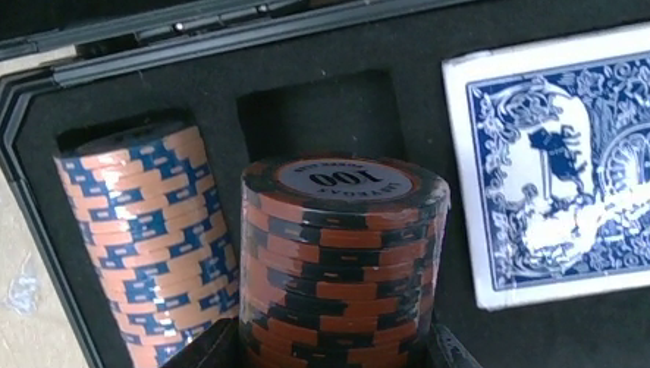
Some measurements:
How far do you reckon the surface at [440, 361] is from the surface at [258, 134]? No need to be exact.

About 85 mm.

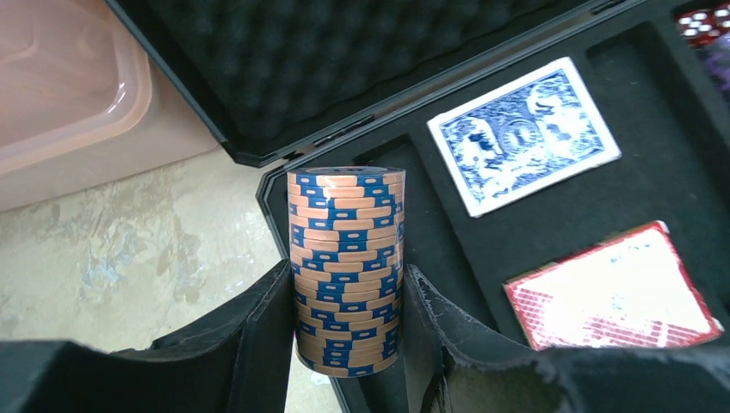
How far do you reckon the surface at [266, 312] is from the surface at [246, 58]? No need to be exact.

About 178 mm.

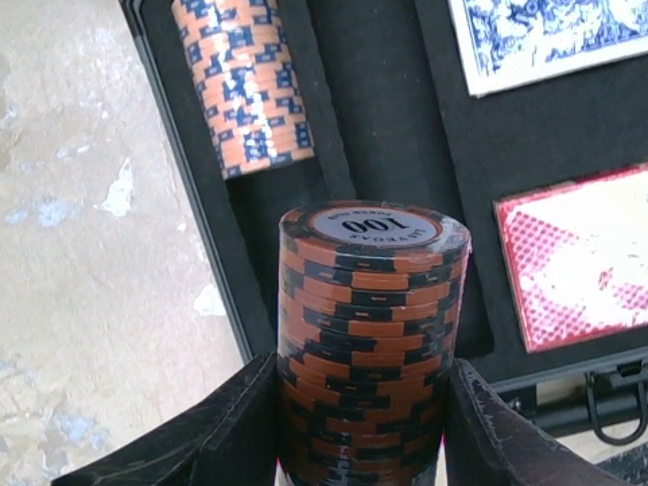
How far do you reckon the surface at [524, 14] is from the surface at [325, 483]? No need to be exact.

About 179 mm.

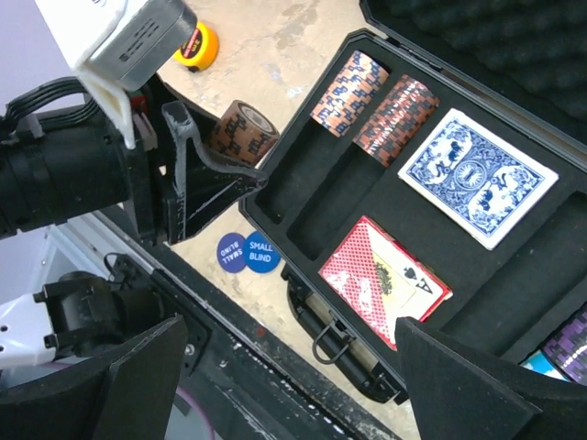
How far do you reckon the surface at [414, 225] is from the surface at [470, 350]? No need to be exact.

About 227 mm.

